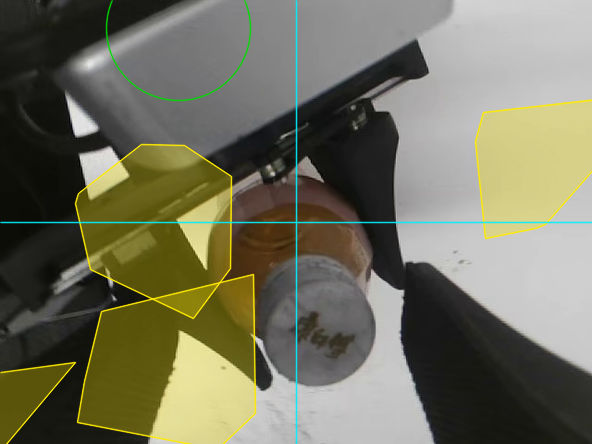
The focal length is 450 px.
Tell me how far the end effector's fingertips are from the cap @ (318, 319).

1.2 cm

